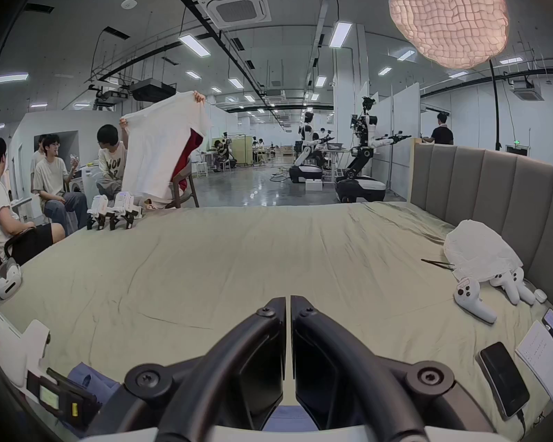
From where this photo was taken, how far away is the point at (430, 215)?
74.8 cm
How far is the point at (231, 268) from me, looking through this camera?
51.1 cm
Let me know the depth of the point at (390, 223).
71.9 cm
